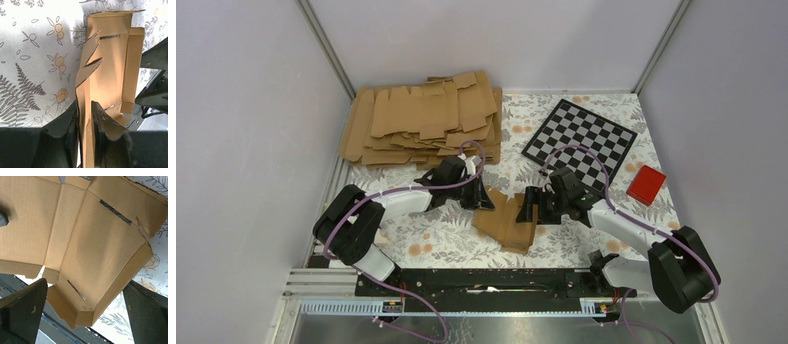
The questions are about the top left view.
Along the optical axis, what's the offset from the spot at (49, 47) to the spot at (137, 112)?
Around 22.9 centimeters
Along the optical axis, what's the offset from the box located at (108, 66) to the spot at (121, 83)?
Around 3.6 centimeters
Along the optical axis, what's the offset from the spot at (3, 118) to the spot at (87, 28)?
Around 4.3 centimeters
Find the distance between the spot at (22, 92) and the camera.
Around 15.5 centimeters
How far from the spot at (3, 118) is the box located at (108, 66)?
Around 15.4 centimeters
